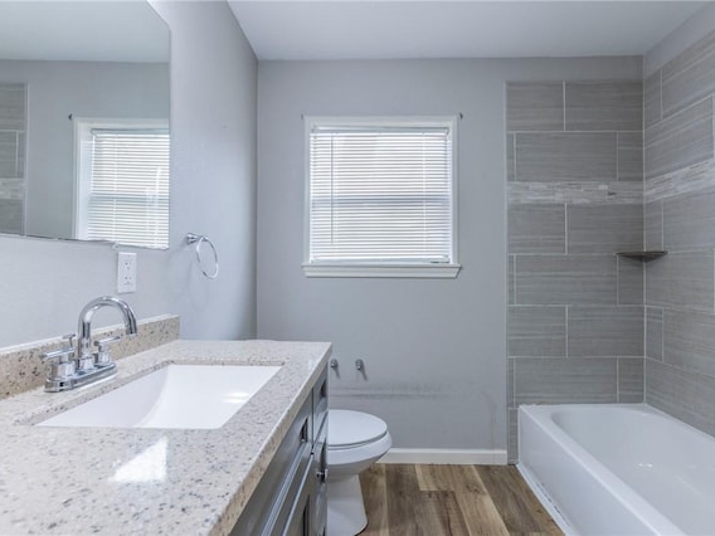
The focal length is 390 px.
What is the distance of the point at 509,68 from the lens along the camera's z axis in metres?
2.32

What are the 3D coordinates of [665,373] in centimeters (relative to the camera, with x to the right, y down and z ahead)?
(171, 58, 212)

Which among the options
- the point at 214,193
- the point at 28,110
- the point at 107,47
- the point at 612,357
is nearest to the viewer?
the point at 28,110

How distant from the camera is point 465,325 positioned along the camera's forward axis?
2.33 metres

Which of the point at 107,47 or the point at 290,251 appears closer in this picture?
the point at 107,47

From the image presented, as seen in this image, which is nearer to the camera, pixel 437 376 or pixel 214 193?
pixel 214 193

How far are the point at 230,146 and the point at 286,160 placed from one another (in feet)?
1.57

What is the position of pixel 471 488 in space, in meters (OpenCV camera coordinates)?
(0.60, 1.16, 2.04)

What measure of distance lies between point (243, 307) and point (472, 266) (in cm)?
134

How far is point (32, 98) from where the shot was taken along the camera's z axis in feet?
2.77

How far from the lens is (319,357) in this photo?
116cm

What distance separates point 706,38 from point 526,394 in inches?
80.3

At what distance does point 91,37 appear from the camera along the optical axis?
1.01 metres

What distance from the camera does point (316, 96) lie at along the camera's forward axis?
239 cm

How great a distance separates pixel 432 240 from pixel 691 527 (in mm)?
1756

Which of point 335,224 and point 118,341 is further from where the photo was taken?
point 335,224

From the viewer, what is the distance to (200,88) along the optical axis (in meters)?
1.61

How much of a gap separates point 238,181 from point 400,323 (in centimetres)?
121

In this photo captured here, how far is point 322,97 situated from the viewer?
239cm

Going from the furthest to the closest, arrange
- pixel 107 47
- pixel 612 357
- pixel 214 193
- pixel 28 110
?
pixel 612 357 → pixel 214 193 → pixel 107 47 → pixel 28 110

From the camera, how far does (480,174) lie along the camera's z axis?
233 centimetres

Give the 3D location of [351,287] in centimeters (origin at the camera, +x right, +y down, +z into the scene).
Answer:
(-3, 12, 237)

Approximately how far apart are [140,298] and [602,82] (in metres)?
2.65
